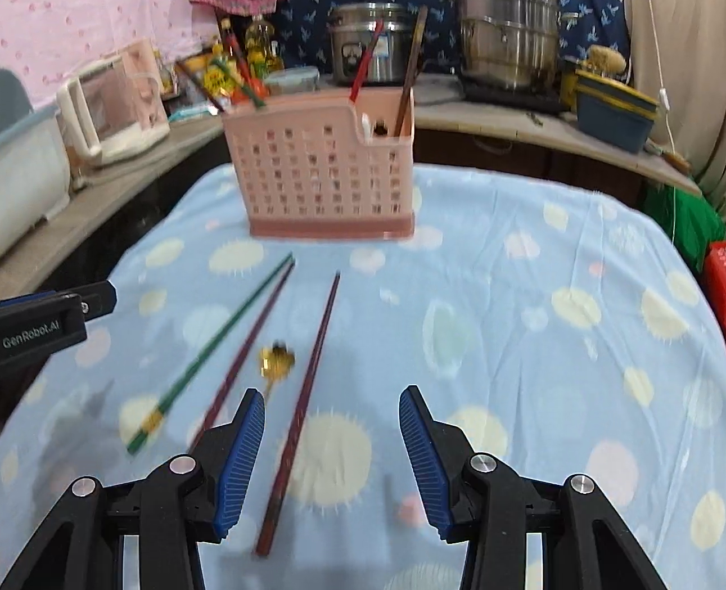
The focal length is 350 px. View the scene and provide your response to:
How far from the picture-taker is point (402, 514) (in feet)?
0.547

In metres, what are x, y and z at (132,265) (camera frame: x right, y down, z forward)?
(-0.279, -0.040, 0.358)

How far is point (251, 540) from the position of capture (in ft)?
0.506

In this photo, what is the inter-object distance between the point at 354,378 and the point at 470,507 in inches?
6.86

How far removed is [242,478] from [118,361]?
0.826ft

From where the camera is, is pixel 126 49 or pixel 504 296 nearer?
pixel 504 296

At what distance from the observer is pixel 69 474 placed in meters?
0.166

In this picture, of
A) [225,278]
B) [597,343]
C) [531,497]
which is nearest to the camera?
[531,497]

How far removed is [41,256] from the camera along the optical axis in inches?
11.65

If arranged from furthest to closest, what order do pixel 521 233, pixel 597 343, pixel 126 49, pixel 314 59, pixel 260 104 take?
pixel 314 59
pixel 126 49
pixel 521 233
pixel 260 104
pixel 597 343

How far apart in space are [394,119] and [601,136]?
595 mm

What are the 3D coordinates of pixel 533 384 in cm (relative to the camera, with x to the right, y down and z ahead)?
(12.3, 6.2, 22.1)

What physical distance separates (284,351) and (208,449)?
0.566 ft

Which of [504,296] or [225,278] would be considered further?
[225,278]

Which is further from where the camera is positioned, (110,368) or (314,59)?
(314,59)

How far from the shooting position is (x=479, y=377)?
0.757ft

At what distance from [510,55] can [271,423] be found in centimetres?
86.4

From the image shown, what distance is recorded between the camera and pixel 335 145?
296mm

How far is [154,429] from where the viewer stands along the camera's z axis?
0.207 metres

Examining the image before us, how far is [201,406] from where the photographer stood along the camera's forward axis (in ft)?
0.732

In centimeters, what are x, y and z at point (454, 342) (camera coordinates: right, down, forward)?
(6.9, 3.5, 25.5)

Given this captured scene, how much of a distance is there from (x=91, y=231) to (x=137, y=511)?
451 millimetres

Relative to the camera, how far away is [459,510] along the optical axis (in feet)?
0.215
